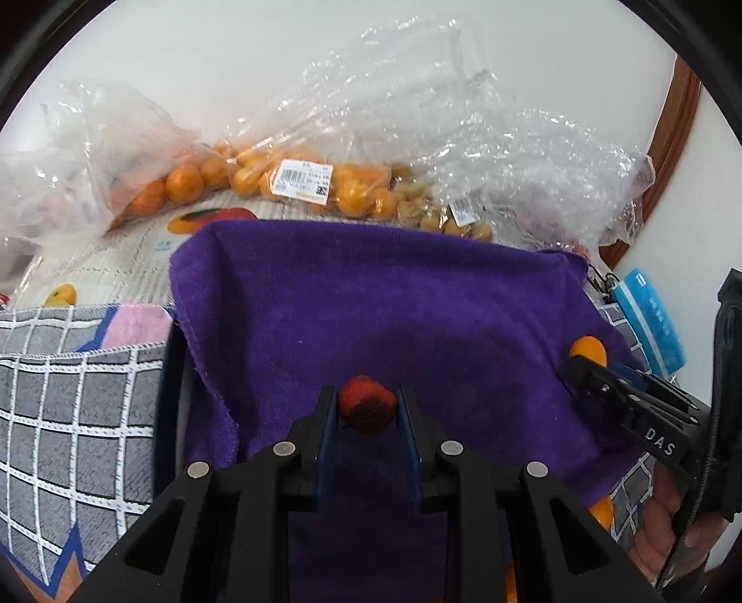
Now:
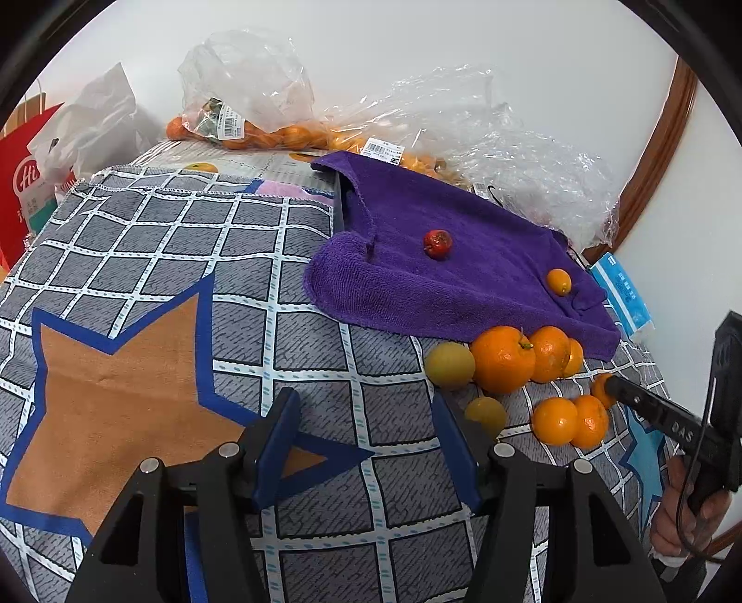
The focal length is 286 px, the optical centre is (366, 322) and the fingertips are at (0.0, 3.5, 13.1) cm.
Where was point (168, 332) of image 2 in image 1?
out of view
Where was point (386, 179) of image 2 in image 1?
[289, 251]
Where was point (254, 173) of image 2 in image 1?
[114, 288]
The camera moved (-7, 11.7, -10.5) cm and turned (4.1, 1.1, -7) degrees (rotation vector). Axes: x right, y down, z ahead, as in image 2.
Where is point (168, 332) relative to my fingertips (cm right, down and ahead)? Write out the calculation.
In image 1: out of view, so can't triangulate
Depth by eye ≈ 11.6 cm
Right of the camera ≈ -9.8 cm
Down from the camera ≈ 0.5 cm
Offset = (right, down, depth) - fingertips = (-9.8, 0.5, 11.6) - (0.0, 3.5, 13.1) = (-9.8, -3.0, -1.5) cm
Would closing now pinch that exact spot? no
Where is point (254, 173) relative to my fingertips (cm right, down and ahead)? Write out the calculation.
In image 1: (114, 288)
Lens distortion: too large to triangulate
Depth by eye ≈ 25.0 cm
Right of the camera ≈ -11.6 cm
Down from the camera ≈ -15.4 cm
Offset = (right, down, depth) - fingertips = (-11.6, -15.4, 25.0) - (0.0, 3.5, 13.1) = (-11.6, -18.9, 11.9) cm
Would closing now pinch that exact spot? no
